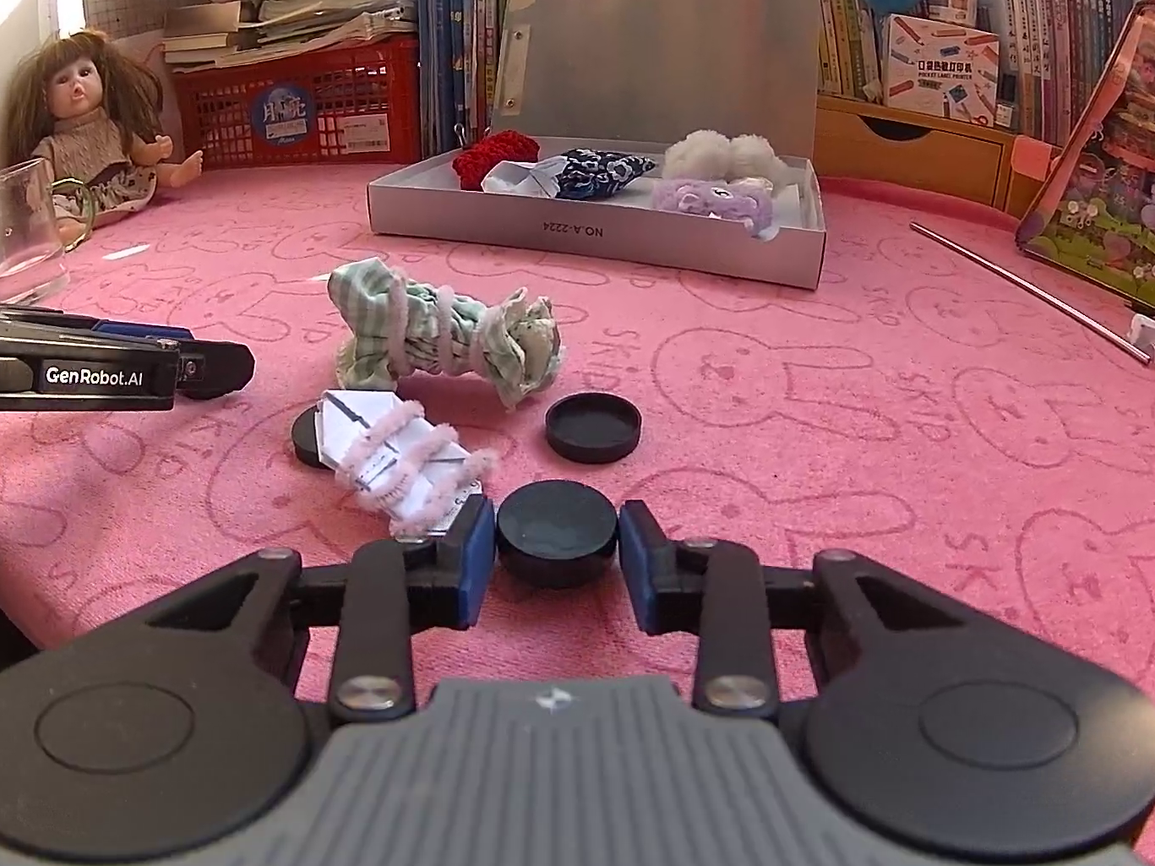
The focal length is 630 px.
A grasp on the black lid requires a jaw opening of about 3.4 cm.
Seen from the camera, the metal rod lies at a depth of 34.5 cm.
Comparing the doll with the open grey box, the object at greater depth is the doll.
The depth of the black lid is 21.8 cm.
